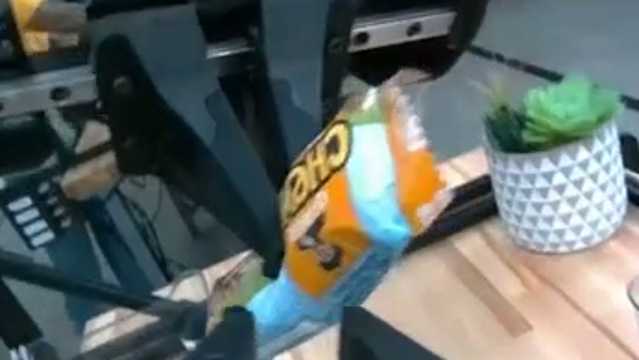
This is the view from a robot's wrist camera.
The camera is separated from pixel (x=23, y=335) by 0.693 m.
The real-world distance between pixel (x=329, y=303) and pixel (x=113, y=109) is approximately 0.087 m.
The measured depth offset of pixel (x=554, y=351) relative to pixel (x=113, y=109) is 0.392 m.
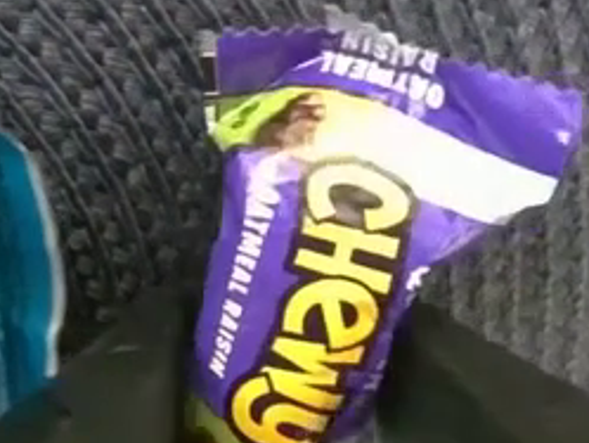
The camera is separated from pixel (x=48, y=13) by 0.089 m.
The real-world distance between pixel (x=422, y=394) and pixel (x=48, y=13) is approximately 0.062 m.
